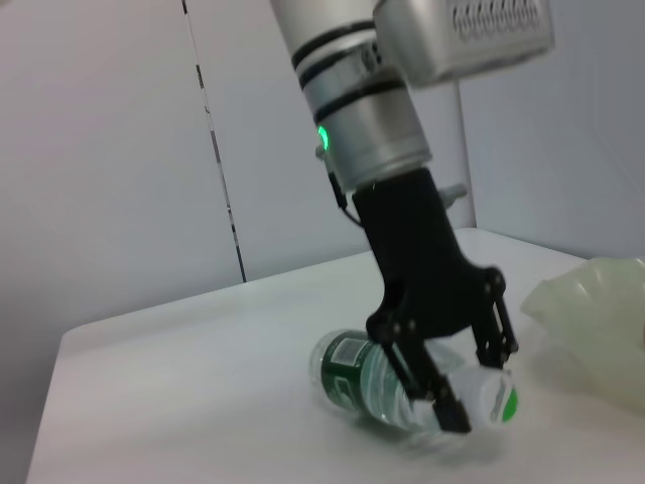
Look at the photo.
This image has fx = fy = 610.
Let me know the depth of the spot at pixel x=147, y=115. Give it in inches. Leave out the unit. 31.0
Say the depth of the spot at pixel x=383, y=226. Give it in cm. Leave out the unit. 33.2
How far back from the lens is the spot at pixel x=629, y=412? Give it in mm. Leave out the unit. 413
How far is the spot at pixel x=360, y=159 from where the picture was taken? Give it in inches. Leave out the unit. 13.1
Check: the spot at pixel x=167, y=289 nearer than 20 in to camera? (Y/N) N
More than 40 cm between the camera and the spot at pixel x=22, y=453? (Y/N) Y
